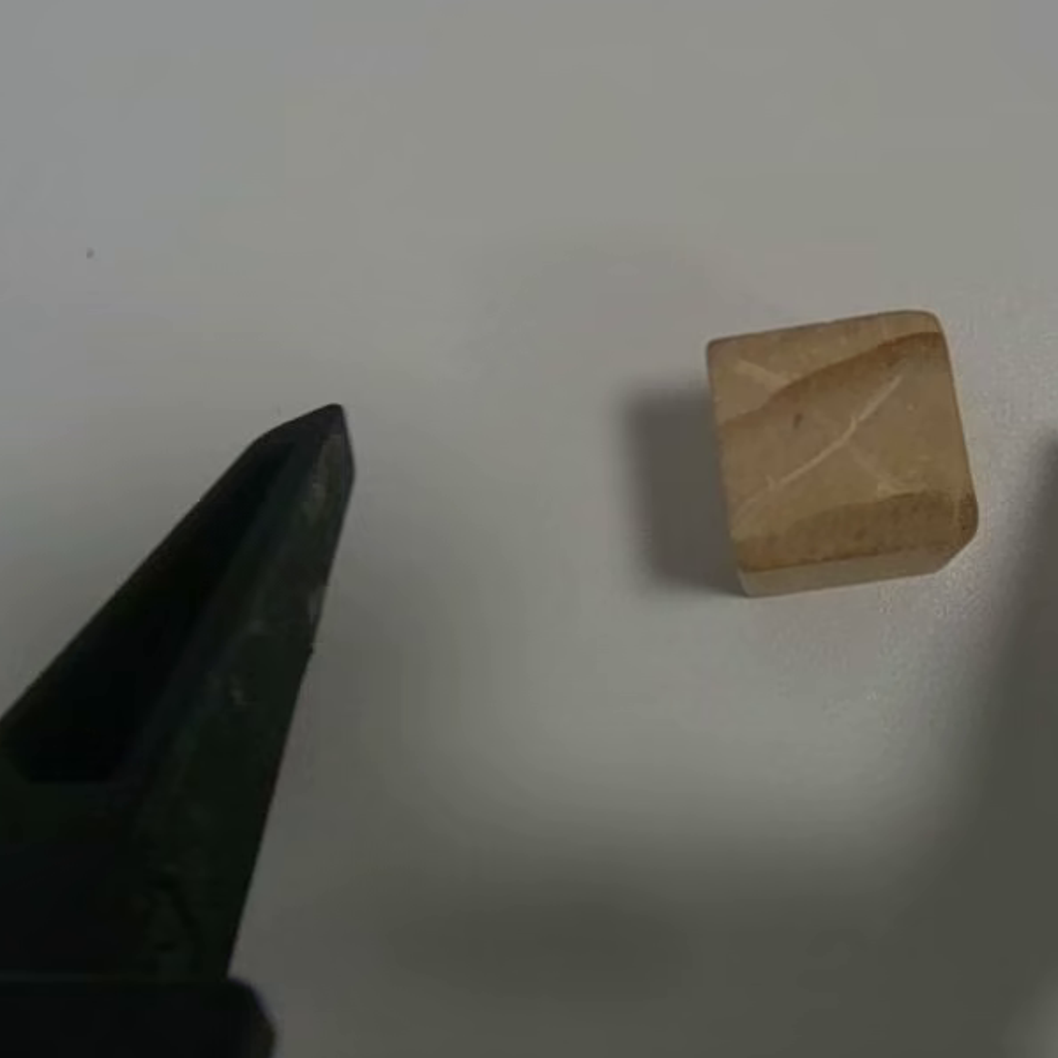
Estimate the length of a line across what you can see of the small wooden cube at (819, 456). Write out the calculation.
True size ~ 2.5 cm
Opposite edges: (719, 472), (963, 434)
Apparent size = sqrt((963 - 719)**2 + (472 - 434)**2) = 247 px
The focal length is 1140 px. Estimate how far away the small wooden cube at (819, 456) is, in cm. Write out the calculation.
Distance from the camera = focal length * true size / apparent size = 1140 * 2.5 / 247 = 11.5 cm
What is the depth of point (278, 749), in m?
0.099
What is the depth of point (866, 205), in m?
0.150
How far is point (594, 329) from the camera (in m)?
0.151
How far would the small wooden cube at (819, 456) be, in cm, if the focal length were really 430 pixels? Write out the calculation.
Distance from the camera = focal length * true size / apparent size = 430 * 2.5 / 247 = 4.4 cm
